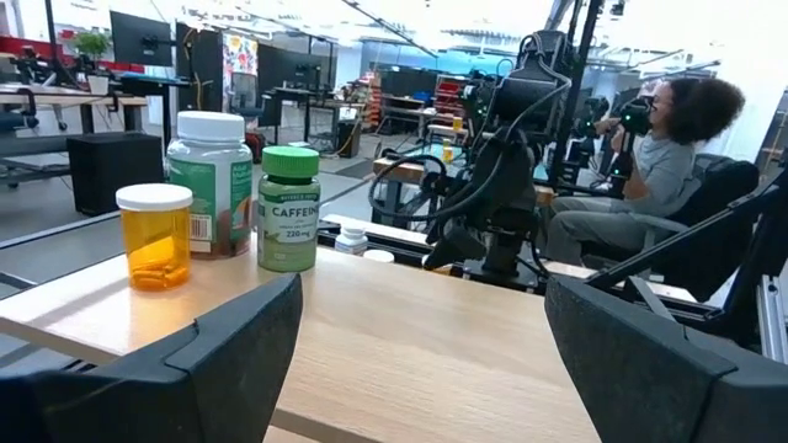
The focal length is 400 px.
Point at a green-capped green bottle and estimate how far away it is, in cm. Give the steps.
Location: (288, 207)
Endpoints: (257, 206), (318, 211)
Apparent size = √((318 − 257)² + (211 − 206)²) = 61 px
Real size ≈ 4.8 cm
Distance = focal length × real size / apparent size = 400 × 4.8 / 61 = 31.5 cm
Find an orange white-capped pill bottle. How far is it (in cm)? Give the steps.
Location: (155, 234)
Endpoints: (154, 183), (154, 289)
Apparent size = 289 − 183 = 106 px
Real size ≈ 7.4 cm
Distance = focal length × real size / apparent size = 400 × 7.4 / 106 = 27.9 cm
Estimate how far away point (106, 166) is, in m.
2.638
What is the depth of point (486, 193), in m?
0.525
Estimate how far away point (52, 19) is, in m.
3.401
